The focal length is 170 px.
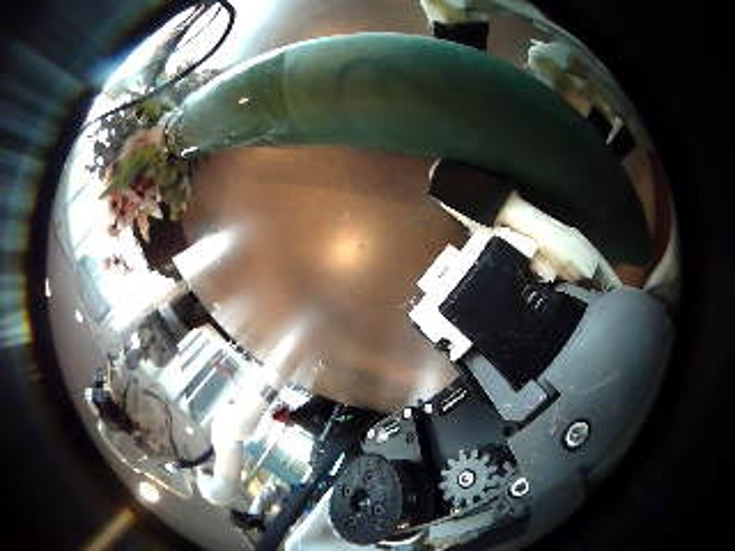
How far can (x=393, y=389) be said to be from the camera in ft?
0.560

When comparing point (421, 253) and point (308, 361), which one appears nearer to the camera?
point (421, 253)

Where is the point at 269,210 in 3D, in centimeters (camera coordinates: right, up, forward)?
(-6.0, 4.0, 10.1)

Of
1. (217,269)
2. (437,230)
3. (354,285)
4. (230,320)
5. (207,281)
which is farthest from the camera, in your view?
(230,320)

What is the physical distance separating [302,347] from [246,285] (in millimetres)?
102

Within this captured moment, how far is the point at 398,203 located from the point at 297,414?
64.0 centimetres

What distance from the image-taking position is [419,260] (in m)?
0.080

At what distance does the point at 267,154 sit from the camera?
0.080m

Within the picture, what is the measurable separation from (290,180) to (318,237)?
0.118ft

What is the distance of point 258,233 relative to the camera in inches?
4.66

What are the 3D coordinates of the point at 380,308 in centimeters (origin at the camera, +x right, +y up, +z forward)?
(1.2, -2.4, 10.8)

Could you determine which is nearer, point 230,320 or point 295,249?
point 295,249

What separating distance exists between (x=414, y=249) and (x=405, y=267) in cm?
1.1

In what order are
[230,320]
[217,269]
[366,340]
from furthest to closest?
[230,320] → [217,269] → [366,340]

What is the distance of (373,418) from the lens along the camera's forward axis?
13.91 inches

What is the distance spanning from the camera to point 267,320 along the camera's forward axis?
205 millimetres

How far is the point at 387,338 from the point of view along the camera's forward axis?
0.123 metres

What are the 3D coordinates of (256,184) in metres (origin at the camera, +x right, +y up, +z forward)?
(-0.069, 0.057, 0.095)

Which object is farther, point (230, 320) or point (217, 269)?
point (230, 320)

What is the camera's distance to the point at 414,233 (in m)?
0.074

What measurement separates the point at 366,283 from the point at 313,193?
0.058 m

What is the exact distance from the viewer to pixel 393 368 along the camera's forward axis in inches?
5.64

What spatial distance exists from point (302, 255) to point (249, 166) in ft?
0.232
